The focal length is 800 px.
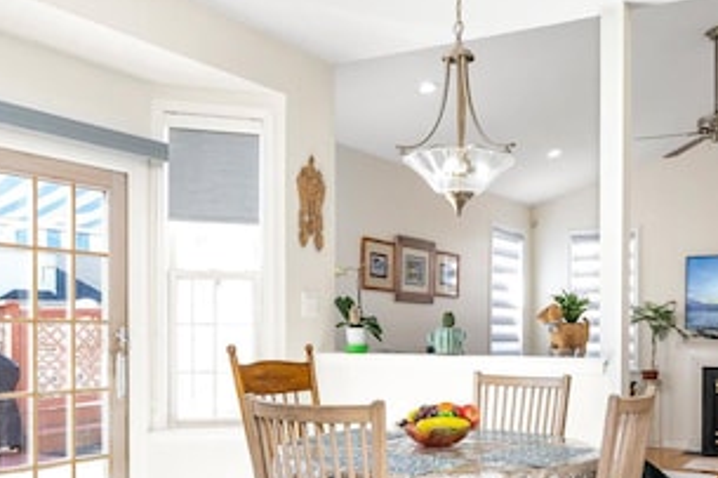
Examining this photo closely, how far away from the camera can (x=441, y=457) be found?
8.24ft

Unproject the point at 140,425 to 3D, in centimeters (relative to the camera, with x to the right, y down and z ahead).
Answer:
(-109, 96, 422)

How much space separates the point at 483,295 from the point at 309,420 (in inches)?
236

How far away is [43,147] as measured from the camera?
397cm

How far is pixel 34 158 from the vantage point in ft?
13.0

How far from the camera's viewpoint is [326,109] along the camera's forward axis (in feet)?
16.2

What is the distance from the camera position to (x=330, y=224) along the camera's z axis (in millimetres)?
4896

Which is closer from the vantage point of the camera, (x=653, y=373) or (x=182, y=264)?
(x=182, y=264)

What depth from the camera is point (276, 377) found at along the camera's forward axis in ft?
10.7

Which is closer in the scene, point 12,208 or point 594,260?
point 12,208

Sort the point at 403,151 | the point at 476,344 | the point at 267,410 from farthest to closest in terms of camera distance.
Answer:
the point at 476,344 → the point at 403,151 → the point at 267,410

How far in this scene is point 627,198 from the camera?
3.80m

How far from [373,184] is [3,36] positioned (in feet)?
10.7

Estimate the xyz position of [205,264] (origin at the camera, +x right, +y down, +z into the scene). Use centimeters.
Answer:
(-79, 15, 448)

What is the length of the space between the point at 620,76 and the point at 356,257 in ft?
9.69

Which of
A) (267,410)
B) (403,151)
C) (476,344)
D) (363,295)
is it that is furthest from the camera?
(476,344)

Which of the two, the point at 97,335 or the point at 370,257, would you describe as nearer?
the point at 97,335

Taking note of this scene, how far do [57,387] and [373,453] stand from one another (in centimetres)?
237

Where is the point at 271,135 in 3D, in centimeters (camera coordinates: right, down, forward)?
(-45, -55, 463)

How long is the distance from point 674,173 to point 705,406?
2.34 meters

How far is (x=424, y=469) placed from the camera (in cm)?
233

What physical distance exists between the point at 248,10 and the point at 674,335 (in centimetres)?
531

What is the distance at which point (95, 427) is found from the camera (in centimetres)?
411
